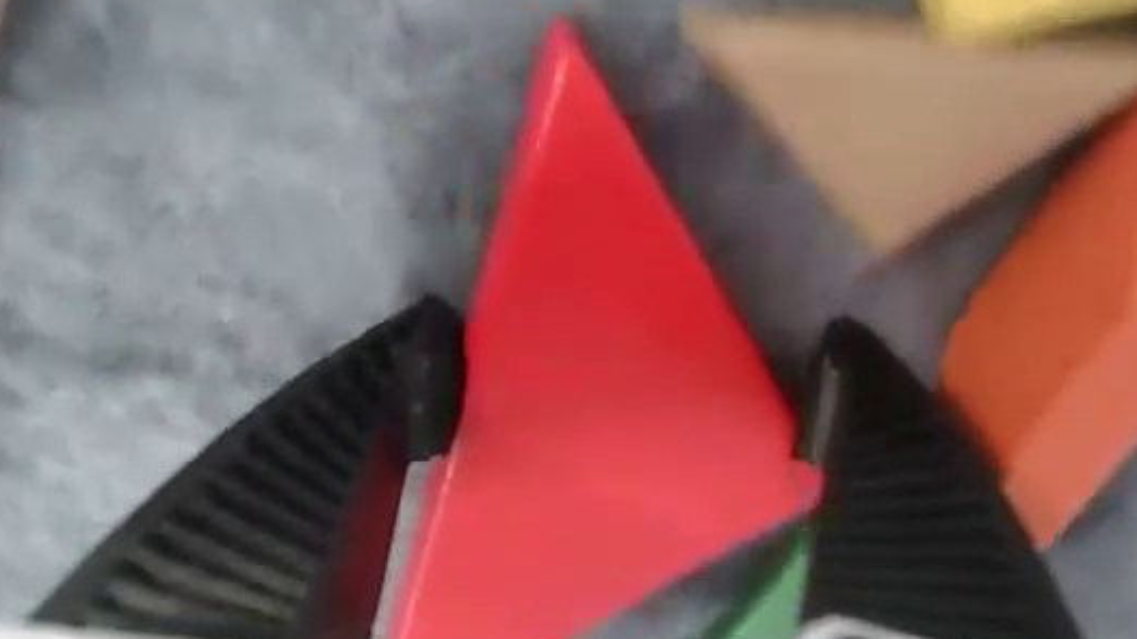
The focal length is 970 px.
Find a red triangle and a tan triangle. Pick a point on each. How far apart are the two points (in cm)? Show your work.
Red triangle: at (603, 466), depth ≈ 12.0 cm
Tan triangle: at (893, 109), depth ≈ 9.9 cm
Gap across the image ≈ 5.1 cm
Depth gap = 12.0 - 9.9 = 2.1 cm
Straight-line distance = √(gap across the image² + depth gap²) = √(5.1² + 2.1²) = 5.5 cm
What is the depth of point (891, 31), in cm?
9.9
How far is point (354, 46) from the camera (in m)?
0.104
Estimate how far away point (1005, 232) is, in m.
0.113
